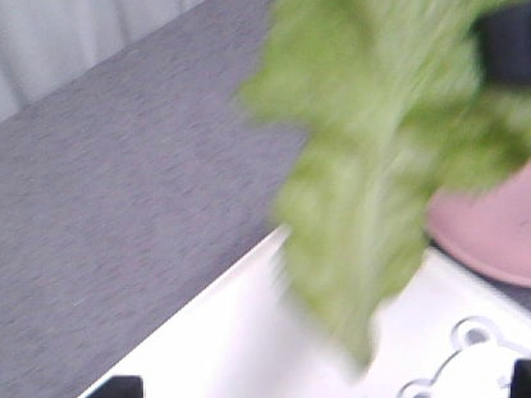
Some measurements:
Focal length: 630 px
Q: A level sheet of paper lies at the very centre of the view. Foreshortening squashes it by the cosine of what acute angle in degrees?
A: 39 deg
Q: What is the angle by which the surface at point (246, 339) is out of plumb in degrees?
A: 87 deg
